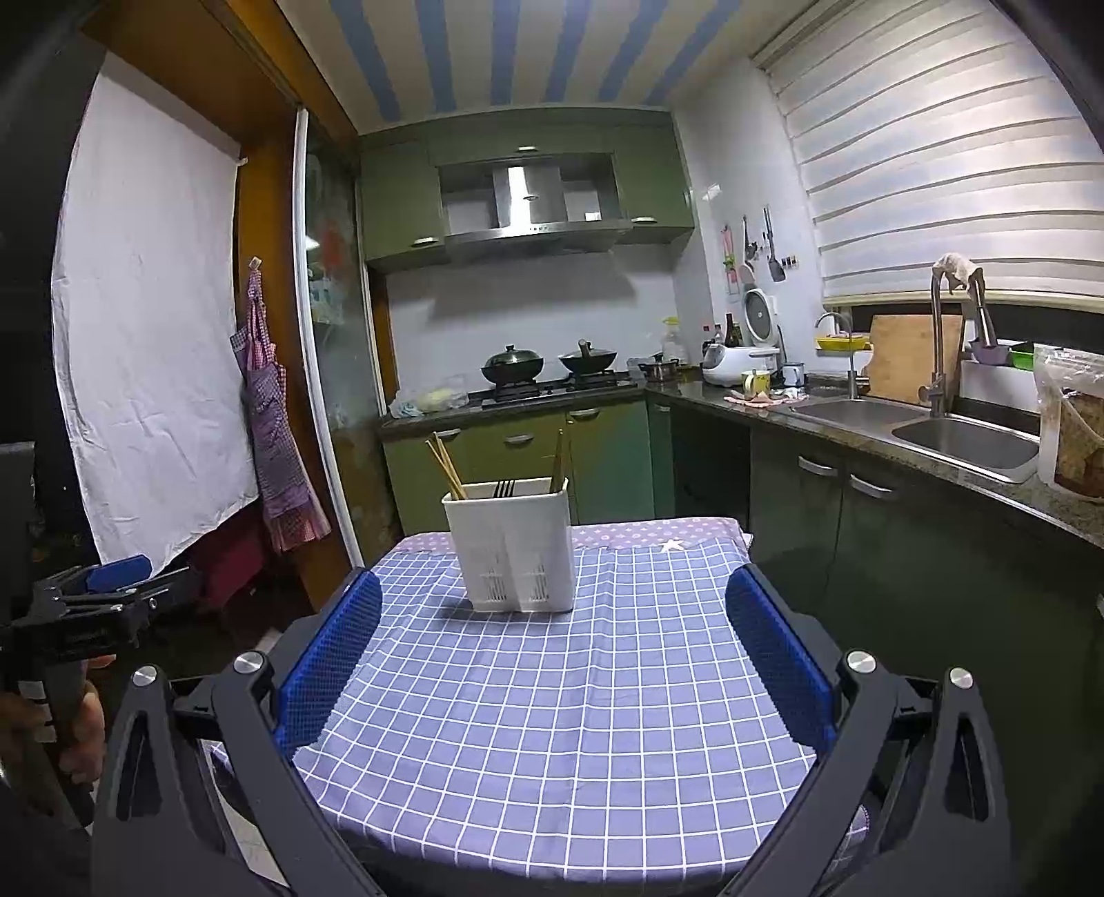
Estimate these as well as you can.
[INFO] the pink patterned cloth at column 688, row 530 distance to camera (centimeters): 66.9
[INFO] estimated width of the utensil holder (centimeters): 14.0
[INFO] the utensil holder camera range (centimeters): 48.8
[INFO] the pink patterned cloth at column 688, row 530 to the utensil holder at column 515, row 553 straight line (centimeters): 32.3
